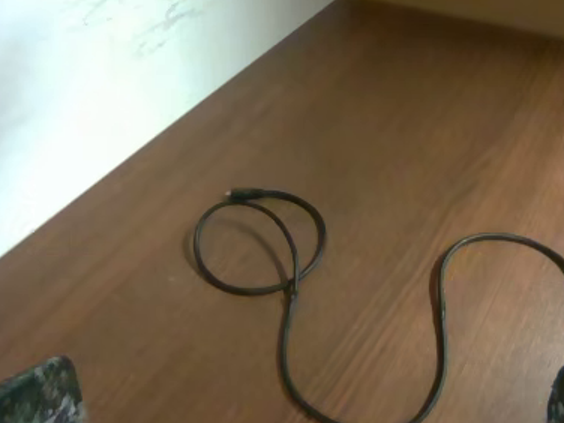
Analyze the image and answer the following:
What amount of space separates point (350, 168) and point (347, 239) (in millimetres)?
117

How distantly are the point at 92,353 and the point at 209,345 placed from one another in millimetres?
112

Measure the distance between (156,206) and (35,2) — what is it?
0.245m

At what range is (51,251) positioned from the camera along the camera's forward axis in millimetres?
574

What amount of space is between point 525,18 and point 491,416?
0.709 metres

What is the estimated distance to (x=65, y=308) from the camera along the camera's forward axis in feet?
1.692

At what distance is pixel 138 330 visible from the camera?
19.13 inches

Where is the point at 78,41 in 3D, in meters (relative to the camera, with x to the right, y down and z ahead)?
(-0.225, -0.190, 0.562)

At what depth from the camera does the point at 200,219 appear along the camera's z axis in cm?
58.0

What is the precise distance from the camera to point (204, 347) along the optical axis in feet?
1.524

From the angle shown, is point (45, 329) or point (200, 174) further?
point (200, 174)

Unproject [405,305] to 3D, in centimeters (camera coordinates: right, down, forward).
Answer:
(12.2, 9.2, 46.8)

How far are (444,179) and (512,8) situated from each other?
44.3 centimetres

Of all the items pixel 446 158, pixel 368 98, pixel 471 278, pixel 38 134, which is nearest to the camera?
pixel 471 278

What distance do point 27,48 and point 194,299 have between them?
30.8 cm

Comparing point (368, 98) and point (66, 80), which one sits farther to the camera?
point (368, 98)

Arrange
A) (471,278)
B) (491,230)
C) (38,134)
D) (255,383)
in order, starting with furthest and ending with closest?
(38,134)
(491,230)
(471,278)
(255,383)

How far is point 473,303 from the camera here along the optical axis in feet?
1.510

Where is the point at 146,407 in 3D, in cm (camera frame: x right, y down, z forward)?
(-11.7, 17.0, 43.1)

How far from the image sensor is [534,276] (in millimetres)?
472

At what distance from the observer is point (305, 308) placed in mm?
480

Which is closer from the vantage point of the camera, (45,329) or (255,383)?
(255,383)

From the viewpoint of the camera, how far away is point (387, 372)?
1.388 ft
